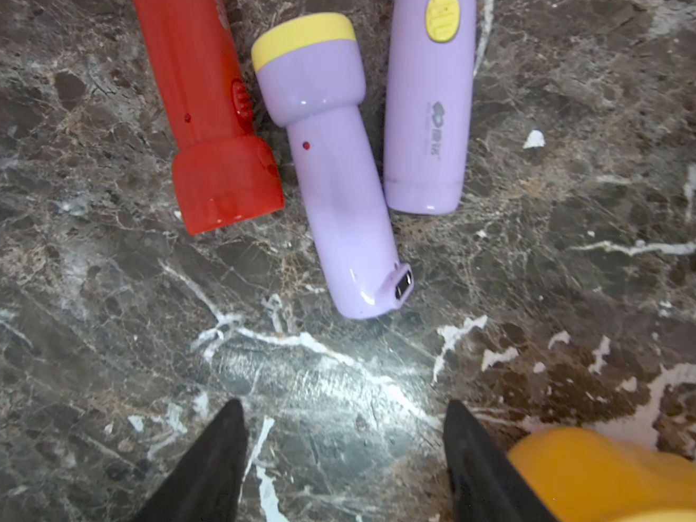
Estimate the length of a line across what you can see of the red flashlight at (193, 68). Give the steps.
Physical size ≈ 3.4 cm
Edge pixels: (156, 80), (237, 56)
Size in pixels = √((237 − 156)² + (80 − 56)²) = 84 px
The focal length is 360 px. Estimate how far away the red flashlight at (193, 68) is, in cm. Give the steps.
Depth = focal length × physical size ÷ size in pixels = 360 × 3.4 ÷ 84 = 14.6 cm
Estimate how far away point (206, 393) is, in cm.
19.9
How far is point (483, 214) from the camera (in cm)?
18.5
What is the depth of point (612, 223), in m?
0.184
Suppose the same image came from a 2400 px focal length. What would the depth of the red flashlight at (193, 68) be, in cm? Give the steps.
Depth = focal length × physical size ÷ size in pixels = 2400 × 3.4 ÷ 84 = 97.1 cm
